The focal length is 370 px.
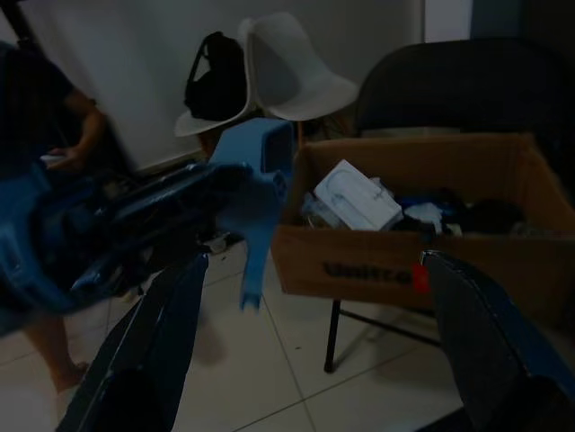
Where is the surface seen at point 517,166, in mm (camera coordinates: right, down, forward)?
(425, -83, 675)

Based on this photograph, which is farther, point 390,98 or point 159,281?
point 390,98

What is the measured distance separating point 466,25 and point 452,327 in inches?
32.62

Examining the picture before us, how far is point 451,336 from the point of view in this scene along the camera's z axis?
0.296ft

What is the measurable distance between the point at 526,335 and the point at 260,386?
967mm

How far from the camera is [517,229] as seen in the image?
622 millimetres

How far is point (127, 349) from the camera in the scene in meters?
0.070

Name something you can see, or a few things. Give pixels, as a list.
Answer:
- person (40,117)

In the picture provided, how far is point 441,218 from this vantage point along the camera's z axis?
64.0 cm

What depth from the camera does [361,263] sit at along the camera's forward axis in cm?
55.5

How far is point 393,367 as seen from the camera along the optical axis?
0.880 m

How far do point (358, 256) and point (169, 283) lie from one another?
1.588ft

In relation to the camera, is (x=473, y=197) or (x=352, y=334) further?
(x=352, y=334)

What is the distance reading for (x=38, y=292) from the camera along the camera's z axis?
0.150m

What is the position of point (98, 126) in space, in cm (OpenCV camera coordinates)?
(-65.8, -29.2, 126.5)

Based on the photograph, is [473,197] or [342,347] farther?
[342,347]

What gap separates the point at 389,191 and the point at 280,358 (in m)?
0.549

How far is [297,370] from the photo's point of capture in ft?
3.092
